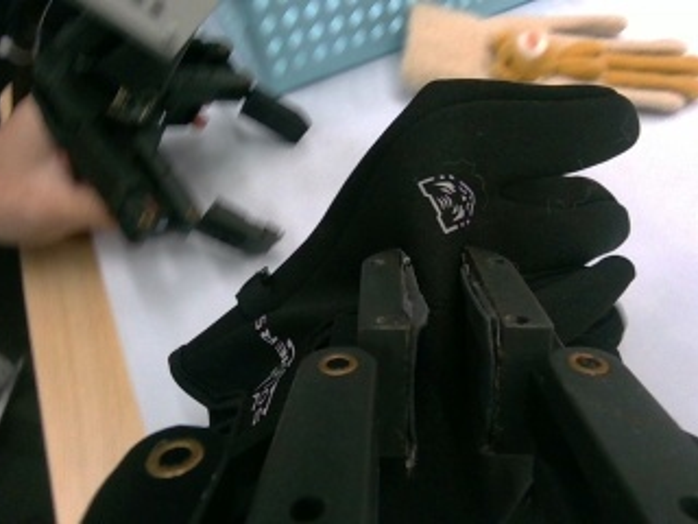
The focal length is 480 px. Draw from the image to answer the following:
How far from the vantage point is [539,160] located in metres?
0.119

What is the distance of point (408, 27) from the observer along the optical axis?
0.316m

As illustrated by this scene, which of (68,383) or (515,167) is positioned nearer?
(515,167)

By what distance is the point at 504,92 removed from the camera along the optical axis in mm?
114

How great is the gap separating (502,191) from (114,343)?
0.232 meters

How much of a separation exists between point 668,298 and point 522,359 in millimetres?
197

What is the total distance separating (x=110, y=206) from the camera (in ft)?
0.738

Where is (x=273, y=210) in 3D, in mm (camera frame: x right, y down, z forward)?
(-44, -31, 289)

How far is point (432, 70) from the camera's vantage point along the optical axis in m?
0.306

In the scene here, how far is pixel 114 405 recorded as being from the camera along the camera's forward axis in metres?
0.250

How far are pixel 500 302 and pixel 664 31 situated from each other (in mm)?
376

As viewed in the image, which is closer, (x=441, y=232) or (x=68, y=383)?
(x=441, y=232)

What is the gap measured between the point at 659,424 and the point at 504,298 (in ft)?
0.106

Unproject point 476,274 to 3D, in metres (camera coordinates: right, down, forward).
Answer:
(0.026, 0.002, 0.094)

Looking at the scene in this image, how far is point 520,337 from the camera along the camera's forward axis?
7.3cm

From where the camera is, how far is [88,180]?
227mm

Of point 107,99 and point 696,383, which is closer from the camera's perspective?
point 696,383

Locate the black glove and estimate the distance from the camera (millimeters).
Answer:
(498, 186), 119 millimeters
